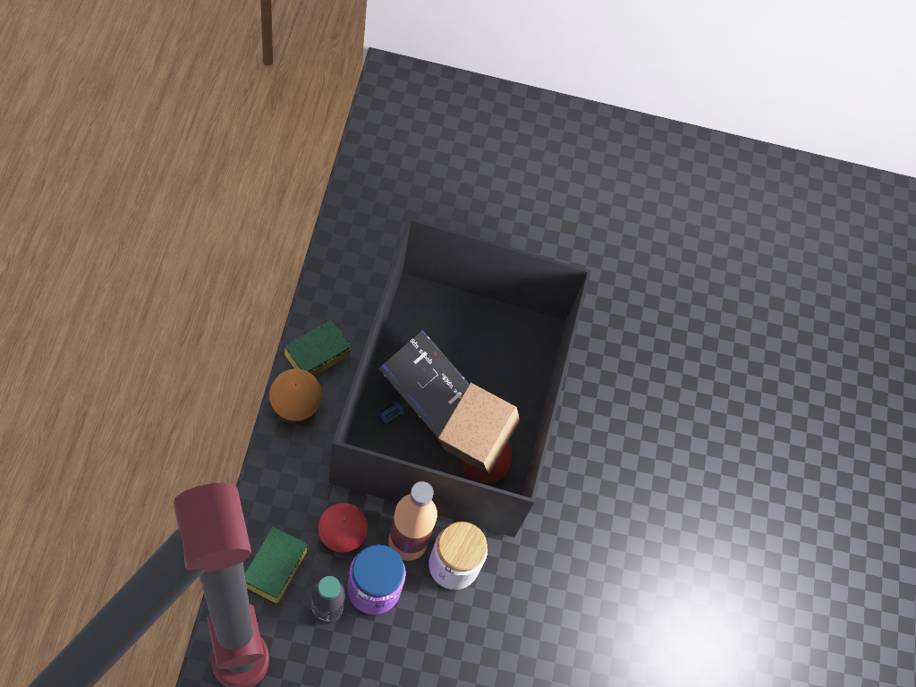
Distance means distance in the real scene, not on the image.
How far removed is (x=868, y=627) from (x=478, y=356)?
74.6 cm

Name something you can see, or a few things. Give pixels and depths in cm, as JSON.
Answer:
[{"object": "sponge", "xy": [318, 349], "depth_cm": 188.8}, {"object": "screwdriver", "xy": [392, 412], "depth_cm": 186.2}]

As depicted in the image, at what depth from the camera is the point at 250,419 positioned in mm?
2836

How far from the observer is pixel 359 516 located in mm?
1747

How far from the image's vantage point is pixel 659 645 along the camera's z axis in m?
1.778

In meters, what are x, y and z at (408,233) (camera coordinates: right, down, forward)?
(-0.079, -0.175, 1.882)

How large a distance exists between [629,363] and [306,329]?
54.3 centimetres

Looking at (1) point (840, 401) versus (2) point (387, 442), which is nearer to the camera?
(2) point (387, 442)

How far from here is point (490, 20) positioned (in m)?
2.088

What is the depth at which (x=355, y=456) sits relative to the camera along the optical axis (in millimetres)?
1699

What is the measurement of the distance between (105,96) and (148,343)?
30.12 inches

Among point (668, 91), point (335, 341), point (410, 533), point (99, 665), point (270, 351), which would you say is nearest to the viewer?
point (99, 665)

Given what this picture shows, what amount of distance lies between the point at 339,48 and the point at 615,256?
158.8 cm

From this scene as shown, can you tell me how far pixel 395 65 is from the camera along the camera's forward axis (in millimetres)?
2202

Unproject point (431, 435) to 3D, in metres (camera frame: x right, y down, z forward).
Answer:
(-0.042, 0.146, 1.880)

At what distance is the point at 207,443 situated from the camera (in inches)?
110.11

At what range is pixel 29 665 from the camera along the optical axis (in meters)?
2.528
